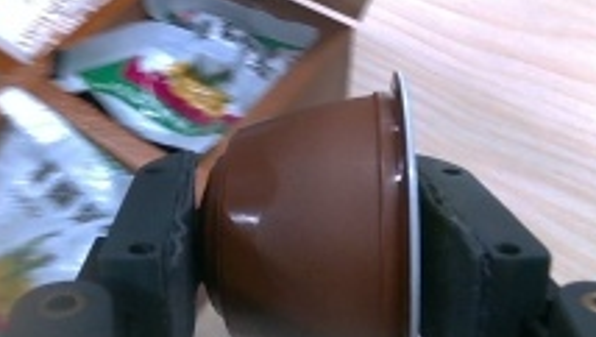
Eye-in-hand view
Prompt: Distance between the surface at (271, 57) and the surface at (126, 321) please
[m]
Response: About 0.119 m apart.

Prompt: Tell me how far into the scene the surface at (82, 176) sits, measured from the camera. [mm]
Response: Roughly 152 mm from the viewpoint.

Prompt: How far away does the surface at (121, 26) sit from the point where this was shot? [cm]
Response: 18.0 cm.

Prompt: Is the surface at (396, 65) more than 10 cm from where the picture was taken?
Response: yep

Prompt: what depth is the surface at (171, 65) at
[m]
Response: About 0.172 m.

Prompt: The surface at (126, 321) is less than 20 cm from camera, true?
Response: yep

